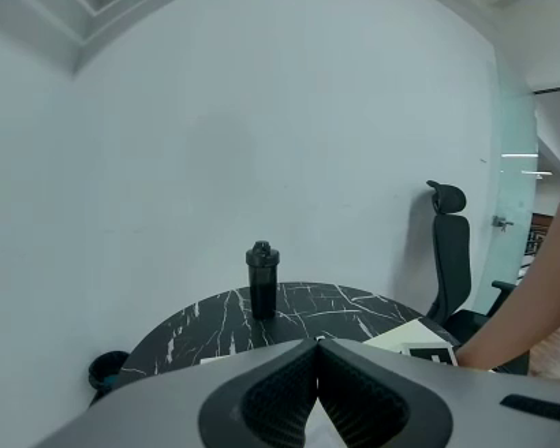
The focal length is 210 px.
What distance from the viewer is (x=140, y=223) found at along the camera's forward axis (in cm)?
81.3

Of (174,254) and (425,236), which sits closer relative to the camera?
(174,254)

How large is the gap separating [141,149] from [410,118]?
4.166 ft

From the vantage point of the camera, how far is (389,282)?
1.017 m

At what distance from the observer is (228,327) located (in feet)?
1.629

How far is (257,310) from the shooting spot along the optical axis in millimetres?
533

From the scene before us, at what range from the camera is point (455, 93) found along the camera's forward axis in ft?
3.005

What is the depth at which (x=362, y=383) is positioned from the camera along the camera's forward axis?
0.061 m

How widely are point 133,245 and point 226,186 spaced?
47.3 cm

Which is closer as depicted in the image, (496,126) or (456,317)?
(456,317)

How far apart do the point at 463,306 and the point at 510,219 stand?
860 millimetres

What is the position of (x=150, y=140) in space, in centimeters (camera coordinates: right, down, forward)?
(-52.9, -34.2, 77.8)

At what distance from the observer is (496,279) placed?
41.74 inches

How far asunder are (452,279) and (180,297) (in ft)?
4.229

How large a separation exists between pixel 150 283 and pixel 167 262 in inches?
5.09

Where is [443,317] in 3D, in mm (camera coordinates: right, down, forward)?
(769, 446, 733)

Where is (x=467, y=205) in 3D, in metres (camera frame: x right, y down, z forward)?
(1.235, -0.153, 1.036)

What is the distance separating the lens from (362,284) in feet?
3.244

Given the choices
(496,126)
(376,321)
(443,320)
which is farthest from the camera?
(496,126)

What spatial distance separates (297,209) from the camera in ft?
2.919

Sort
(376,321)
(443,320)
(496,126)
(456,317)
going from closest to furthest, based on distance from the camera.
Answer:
(376,321)
(443,320)
(456,317)
(496,126)

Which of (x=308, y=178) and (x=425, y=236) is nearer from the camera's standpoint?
(x=308, y=178)

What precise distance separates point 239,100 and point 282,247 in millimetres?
643
